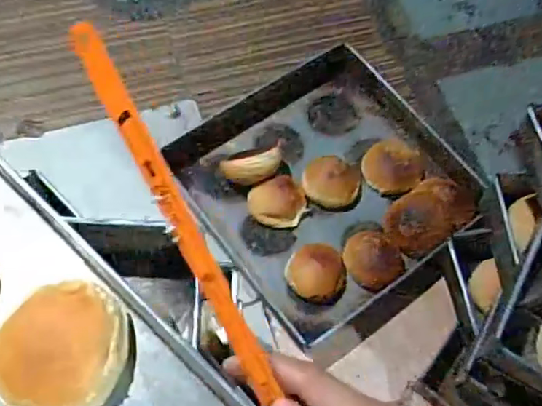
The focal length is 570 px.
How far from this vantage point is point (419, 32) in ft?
3.923

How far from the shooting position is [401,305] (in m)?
0.898

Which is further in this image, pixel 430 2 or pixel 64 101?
pixel 430 2

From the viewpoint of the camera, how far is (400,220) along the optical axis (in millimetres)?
935

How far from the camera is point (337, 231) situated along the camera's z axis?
96.6cm

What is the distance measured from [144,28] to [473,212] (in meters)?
0.707

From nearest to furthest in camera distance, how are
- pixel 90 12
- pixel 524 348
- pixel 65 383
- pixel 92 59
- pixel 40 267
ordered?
pixel 92 59, pixel 65 383, pixel 40 267, pixel 524 348, pixel 90 12

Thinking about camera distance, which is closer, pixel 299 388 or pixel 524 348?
pixel 299 388

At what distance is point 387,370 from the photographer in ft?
2.907

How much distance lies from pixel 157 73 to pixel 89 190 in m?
0.274

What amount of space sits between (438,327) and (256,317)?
0.279m

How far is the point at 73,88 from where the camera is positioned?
1.077 metres

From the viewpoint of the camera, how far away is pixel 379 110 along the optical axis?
105.6 cm

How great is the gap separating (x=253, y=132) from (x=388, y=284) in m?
0.370

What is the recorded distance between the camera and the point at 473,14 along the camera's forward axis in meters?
1.149

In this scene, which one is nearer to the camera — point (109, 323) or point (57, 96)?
point (109, 323)

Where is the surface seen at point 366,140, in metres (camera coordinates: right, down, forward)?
(0.175, -0.114, 1.045)

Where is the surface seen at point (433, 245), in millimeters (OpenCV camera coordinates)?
(254, 67, 887)

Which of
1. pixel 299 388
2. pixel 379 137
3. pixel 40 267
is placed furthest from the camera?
pixel 379 137

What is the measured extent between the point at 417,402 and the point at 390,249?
0.237 metres

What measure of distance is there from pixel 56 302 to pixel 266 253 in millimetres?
569

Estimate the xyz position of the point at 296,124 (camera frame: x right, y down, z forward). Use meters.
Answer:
(0.047, -0.144, 1.062)

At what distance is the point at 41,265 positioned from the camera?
1.587 ft
